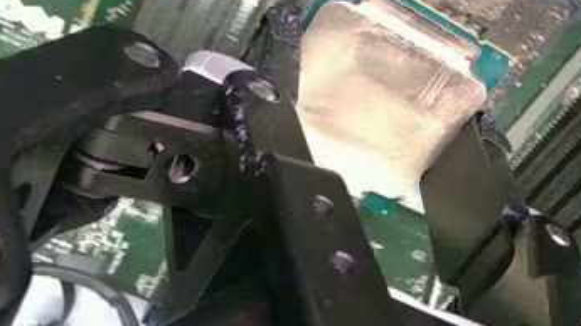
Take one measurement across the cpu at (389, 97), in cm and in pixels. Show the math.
Physical span ≈ 4.1 cm
Endpoints: (300, 43), (452, 136)
Span in the image = √((452 − 300)² + (136 − 43)²) = 178 px
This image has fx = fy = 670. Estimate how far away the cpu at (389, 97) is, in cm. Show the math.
Depth = focal length × physical span / span in the image = 670 × 4.1 / 178 = 15.4 cm
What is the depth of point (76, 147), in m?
0.097
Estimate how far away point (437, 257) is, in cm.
13.8
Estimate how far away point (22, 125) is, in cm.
7.8
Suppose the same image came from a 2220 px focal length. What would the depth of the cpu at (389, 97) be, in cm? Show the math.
Depth = focal length × physical span / span in the image = 2220 × 4.1 / 178 = 51.1 cm
